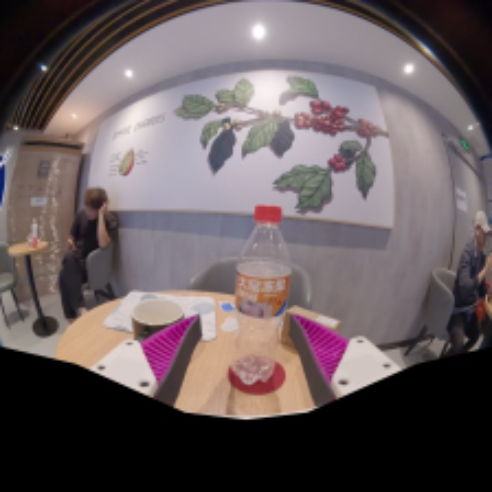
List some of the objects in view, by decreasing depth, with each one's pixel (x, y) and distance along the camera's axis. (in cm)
gray chair: [99, 262]; 136.6 cm
botanical wall picture: [231, 124]; 115.2 cm
gray chair: [218, 277]; 108.4 cm
white printed paper: [121, 317]; 35.1 cm
red round coaster: [277, 378]; 24.1 cm
cup: [148, 317]; 23.2 cm
small round wooden table: [207, 389]; 21.0 cm
plastic bottle with red cap: [264, 266]; 18.8 cm

